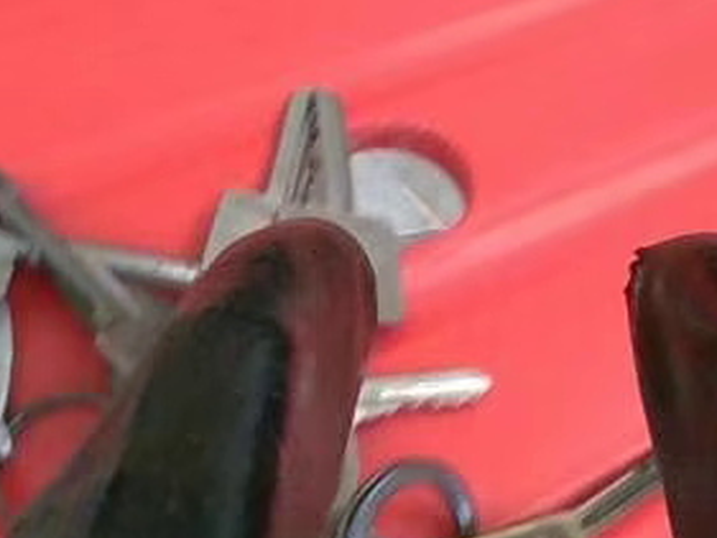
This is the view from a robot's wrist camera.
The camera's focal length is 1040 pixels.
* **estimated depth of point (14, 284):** 17 cm
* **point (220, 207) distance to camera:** 18 cm
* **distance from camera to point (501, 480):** 17 cm
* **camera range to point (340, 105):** 20 cm
